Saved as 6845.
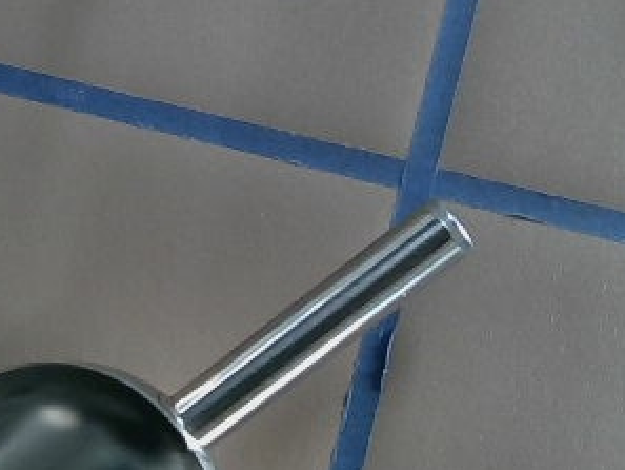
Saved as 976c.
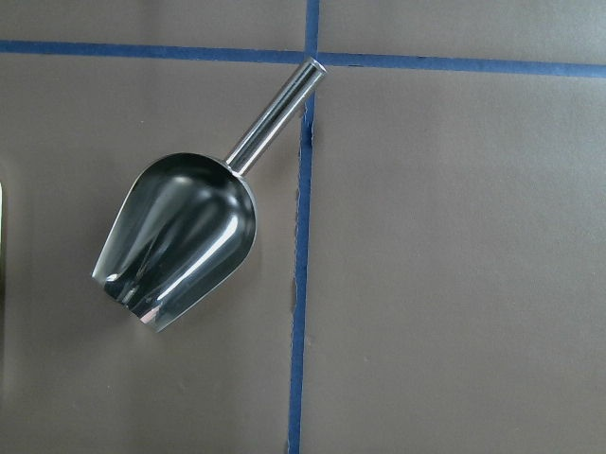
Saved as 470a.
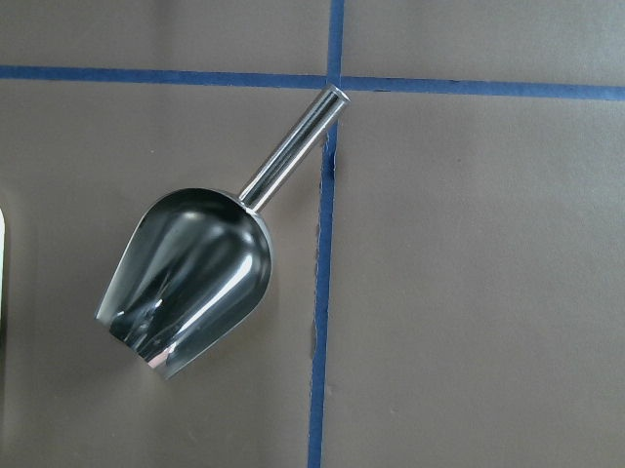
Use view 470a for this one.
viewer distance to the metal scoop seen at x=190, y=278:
0.313 metres
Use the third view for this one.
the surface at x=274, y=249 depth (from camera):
0.339 metres
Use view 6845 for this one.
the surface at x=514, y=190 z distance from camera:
0.334 metres
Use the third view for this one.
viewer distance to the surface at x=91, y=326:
0.344 metres
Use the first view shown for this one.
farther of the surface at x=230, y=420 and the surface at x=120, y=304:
the surface at x=120, y=304
